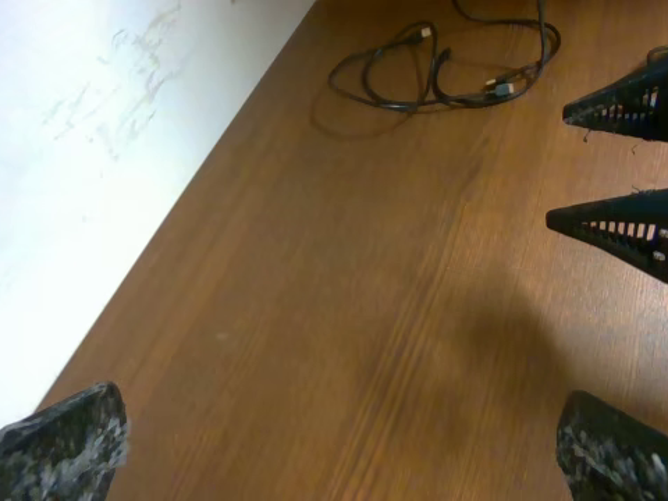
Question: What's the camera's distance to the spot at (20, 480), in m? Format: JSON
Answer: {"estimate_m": 0.066}

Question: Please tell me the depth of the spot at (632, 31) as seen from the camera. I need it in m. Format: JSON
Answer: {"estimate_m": 0.587}

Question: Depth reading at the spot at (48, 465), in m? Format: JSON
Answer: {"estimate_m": 0.072}

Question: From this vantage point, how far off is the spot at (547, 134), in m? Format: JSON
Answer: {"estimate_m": 0.535}

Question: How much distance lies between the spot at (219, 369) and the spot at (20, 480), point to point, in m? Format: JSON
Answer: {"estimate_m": 0.449}

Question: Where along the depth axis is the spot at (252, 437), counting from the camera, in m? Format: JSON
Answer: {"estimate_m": 0.442}

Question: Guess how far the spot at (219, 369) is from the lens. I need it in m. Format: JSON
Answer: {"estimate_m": 0.497}

